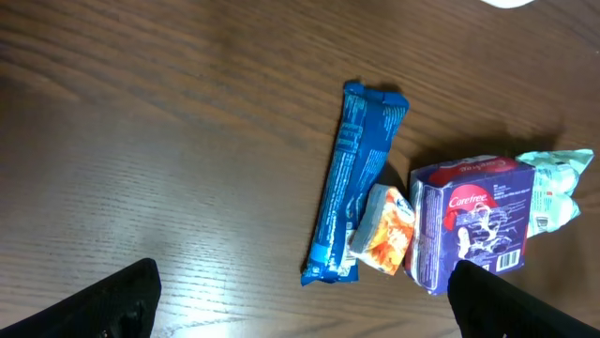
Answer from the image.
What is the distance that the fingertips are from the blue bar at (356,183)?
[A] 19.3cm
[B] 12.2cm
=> A
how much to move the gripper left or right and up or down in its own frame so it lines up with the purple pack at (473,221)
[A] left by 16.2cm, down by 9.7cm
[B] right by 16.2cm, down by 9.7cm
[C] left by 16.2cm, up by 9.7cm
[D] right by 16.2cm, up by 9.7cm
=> B
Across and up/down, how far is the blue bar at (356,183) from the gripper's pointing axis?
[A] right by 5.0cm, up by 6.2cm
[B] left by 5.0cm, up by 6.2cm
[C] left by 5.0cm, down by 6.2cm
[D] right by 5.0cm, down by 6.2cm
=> D
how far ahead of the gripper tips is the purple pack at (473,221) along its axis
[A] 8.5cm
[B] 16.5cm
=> B
